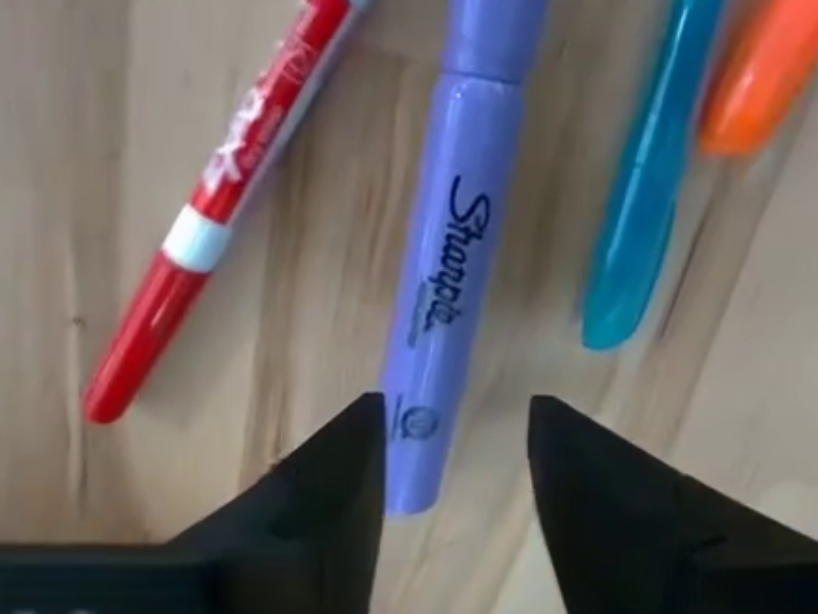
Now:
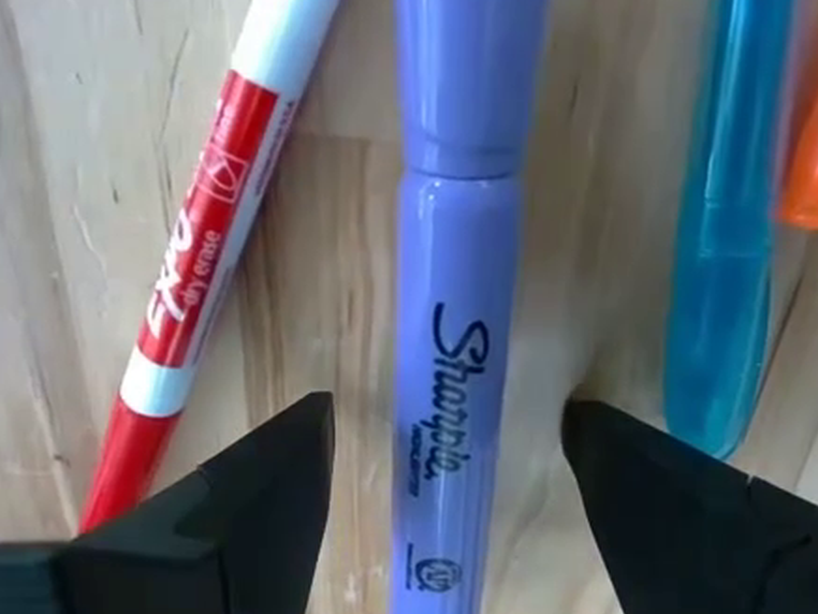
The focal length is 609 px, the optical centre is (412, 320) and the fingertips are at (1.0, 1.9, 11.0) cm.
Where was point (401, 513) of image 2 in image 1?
[397, 362]
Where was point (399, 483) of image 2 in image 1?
[399, 335]
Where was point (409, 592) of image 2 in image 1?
[394, 440]
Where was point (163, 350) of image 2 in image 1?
[213, 207]
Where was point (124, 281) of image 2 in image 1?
[176, 158]
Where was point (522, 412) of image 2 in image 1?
[495, 304]
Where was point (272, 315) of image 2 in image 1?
[302, 201]
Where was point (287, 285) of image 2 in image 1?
[319, 176]
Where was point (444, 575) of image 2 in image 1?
[424, 423]
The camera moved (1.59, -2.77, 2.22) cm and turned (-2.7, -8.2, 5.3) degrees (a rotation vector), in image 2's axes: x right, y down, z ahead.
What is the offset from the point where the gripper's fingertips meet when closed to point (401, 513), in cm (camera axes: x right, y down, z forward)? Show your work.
In image 1: (397, 362)
Lens distortion: small
With the camera's turn undone = (397, 362) rotated by (2.7, 8.2, -5.3) degrees = (487, 331)
Disparity in y = 331 - 513 = -182 px
Pixels from centre = 331 - 320 = 11 px
Depth = (focal length · move down - pixels from centre · move ahead) / disparity = (609 · (-2.77) - 11 · 2.22) / (-182) = (-1686.93 - 24.42) / (-182) = -1711.35 / (-182) = 9.4 cm
Right of the camera = (x - centre x) · depth / focal length = (401 - 412) · 9.4 / 609 = -0.2 cm
Down from the camera = (y - centre y) · depth / focal length = (513 - 320) · 9.4 / 609 = 3.0 cm
From the fingertips = (right, down, depth) - fingertips = (-0.2, 3.0, 9.4) - (1.0, 1.9, 11.0) = (-1.2, 1.1, -1.6) cm
Would the fingertips close on that exact spot? yes
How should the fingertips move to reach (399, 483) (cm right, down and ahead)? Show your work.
In image 1: (399, 335)
Lens distortion: small
With the camera's turn undone = (399, 335) rotated by (2.7, 8.2, -5.3) degrees = (487, 303)
Disparity in y = 303 - 483 = -180 px
Pixels from centre = 303 - 320 = -17 px
Depth = (focal length · move down - pixels from centre · move ahead) / disparity = (609 · (-2.77) - (-17) · 2.22) / (-180) = (-1686.93 - (-37.74)) / (-180) = -1649.19 / (-180) = 9.2 cm
Right of the camera = (x - centre x) · depth / focal length = (399 - 412) · 9.2 / 609 = -0.2 cm
Down from the camera = (y - centre y) · depth / focal length = (483 - 320) · 9.2 / 609 = 2.5 cm
From the fingertips = (right, down, depth) - fingertips = (-0.2, 2.5, 9.2) - (1.0, 1.9, 11.0) = (-1.2, 0.6, -1.8) cm
Would the fingertips close on that exact spot? yes
